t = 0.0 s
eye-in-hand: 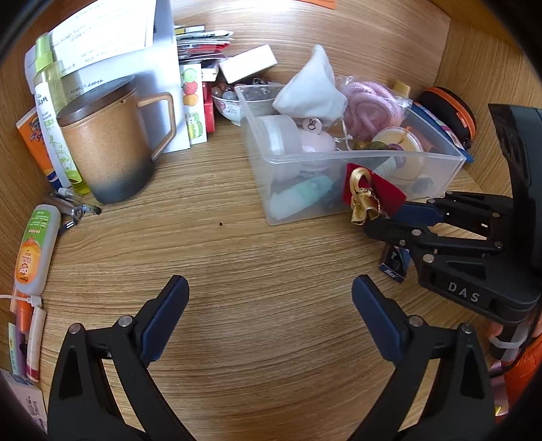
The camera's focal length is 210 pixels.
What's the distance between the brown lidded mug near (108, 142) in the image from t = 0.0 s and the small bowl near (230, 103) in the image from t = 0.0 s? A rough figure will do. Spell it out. six inches
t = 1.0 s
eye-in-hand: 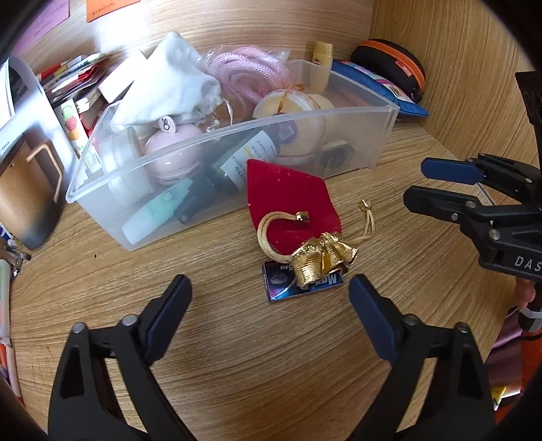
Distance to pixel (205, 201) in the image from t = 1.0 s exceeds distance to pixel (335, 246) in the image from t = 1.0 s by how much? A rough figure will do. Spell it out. one inch
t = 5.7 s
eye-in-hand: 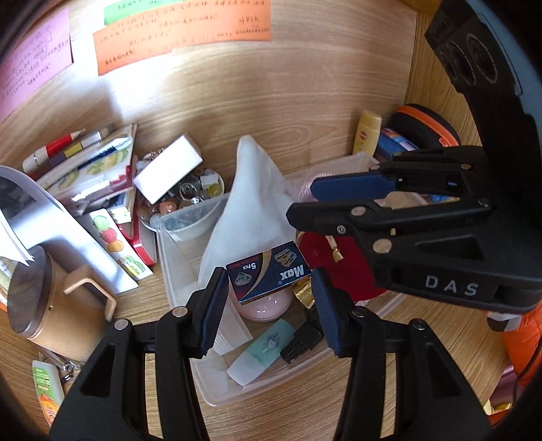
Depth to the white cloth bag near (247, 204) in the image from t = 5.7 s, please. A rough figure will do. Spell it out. five inches
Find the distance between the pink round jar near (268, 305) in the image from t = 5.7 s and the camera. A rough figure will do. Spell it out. six inches
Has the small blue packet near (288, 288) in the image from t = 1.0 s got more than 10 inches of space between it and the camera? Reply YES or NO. NO
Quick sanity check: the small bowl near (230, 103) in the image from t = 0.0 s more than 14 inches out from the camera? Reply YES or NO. NO
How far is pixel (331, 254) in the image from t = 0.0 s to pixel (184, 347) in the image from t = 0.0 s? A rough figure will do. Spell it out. five inches
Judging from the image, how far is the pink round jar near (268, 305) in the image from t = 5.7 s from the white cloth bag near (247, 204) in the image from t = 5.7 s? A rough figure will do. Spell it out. four inches
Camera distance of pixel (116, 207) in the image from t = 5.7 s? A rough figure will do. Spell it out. six inches
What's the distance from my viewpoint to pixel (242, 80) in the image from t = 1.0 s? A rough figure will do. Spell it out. six inches
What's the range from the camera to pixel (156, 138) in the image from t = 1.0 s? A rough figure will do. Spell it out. six inches
